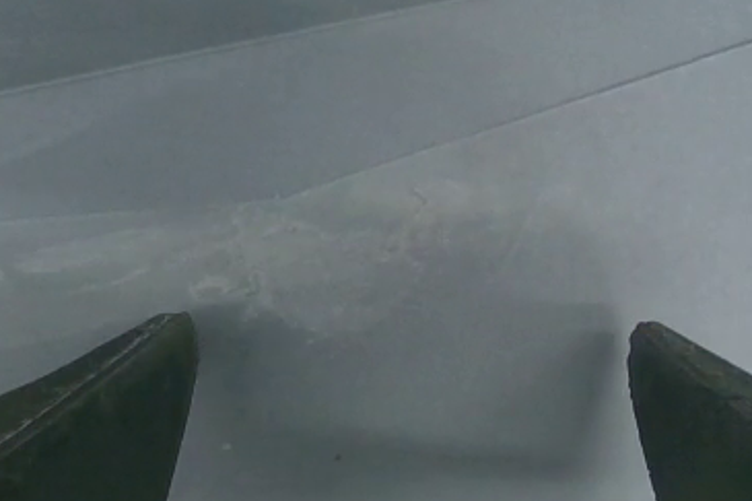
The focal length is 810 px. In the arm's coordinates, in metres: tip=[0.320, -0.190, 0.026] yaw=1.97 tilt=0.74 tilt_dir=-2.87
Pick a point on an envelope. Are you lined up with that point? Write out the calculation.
Envelope: at (394, 135)
Going straight down, the gripper lands at: (405, 330)
Gap right in the image ≈ -0.002 m
Gap up in the image ≈ 0.038 m
Image right, in the arm's axes = (cos(yaw), sin(yaw)) = (cos(1.97), sin(1.97)) = (-0.389, 0.921)
Image up, in the arm's axes = (-sin(yaw), cos(yaw)) = (-0.921, -0.389)
Move = gap right × image right + gap up × image up = -0.002 × (-0.389, 0.921) + 0.038 × (-0.921, -0.389) = (-0.034, -0.017) m
Goal = tip + move = (0.320, -0.190) + (-0.034, -0.017) = (0.286, -0.207) m
Length of the move = √((-0.034)² + (-0.017)²) = 0.038 m
Lined up (within 0.02 m)? 0.038 ≥ 0.02, so no
